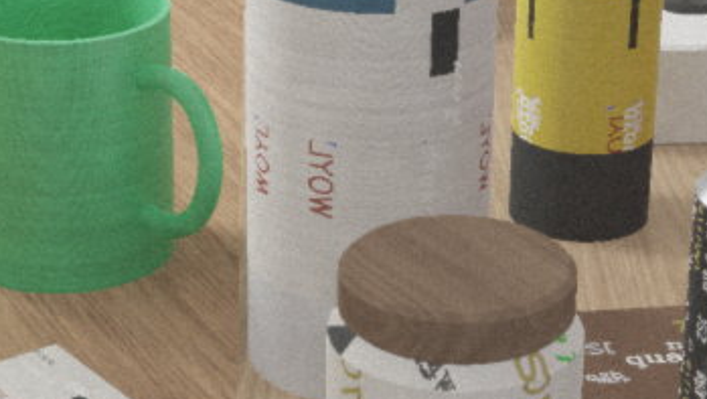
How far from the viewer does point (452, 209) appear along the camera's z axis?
0.794m

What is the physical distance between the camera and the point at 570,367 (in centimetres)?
59.0

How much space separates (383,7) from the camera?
0.752 m

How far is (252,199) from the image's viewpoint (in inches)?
32.02

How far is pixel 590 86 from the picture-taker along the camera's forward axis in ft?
2.991

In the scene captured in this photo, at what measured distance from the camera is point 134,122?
0.879 m
